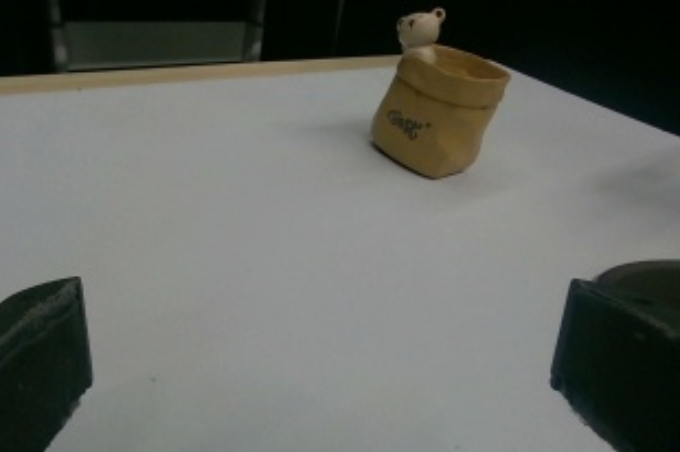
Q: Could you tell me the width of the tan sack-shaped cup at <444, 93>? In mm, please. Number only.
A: 73
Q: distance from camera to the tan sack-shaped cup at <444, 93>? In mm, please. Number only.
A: 322
